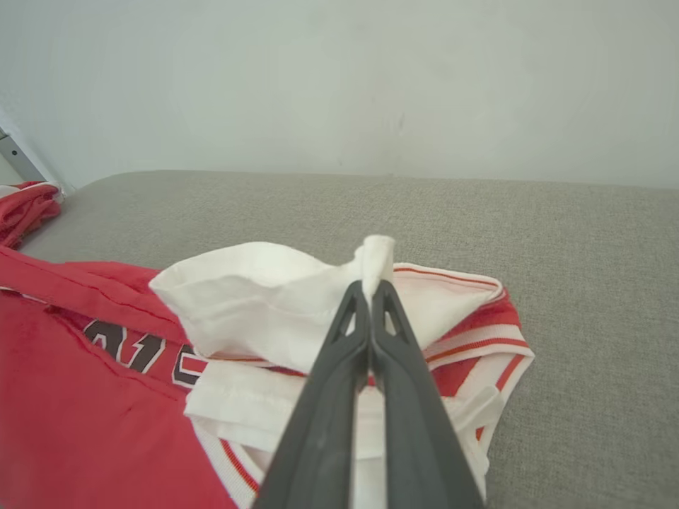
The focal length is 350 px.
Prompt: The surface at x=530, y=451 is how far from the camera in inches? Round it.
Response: 5

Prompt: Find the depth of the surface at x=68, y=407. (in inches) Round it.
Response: 8

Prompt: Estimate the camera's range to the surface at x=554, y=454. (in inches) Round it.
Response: 5

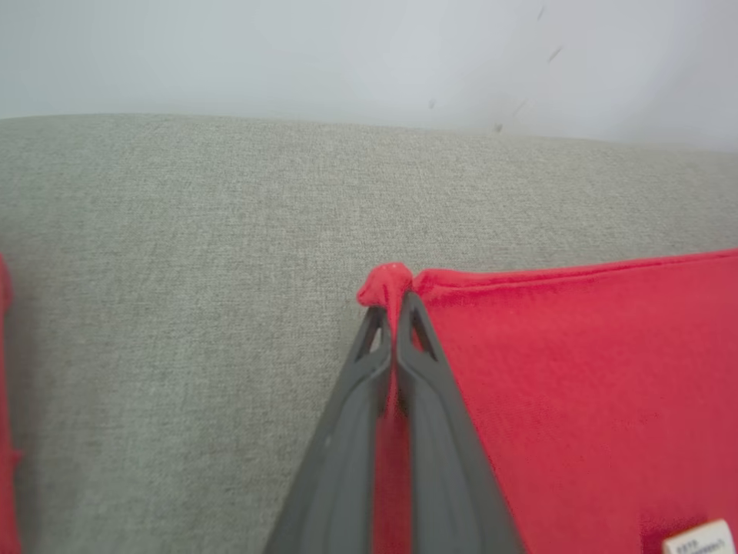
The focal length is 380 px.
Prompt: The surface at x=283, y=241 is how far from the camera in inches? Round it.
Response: 6

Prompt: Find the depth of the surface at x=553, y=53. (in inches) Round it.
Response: 14

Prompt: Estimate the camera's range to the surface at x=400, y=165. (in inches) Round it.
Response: 8

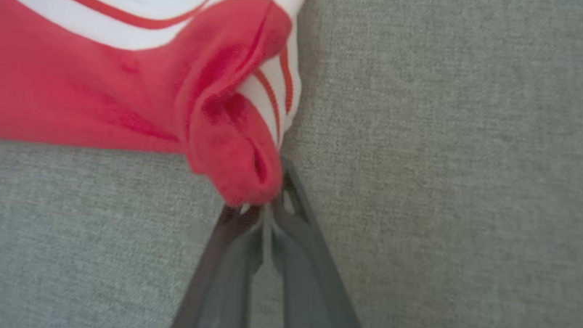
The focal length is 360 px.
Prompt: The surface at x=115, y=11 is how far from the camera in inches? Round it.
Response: 5

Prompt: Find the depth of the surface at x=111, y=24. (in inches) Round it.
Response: 5

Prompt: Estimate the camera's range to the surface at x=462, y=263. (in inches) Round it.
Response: 4

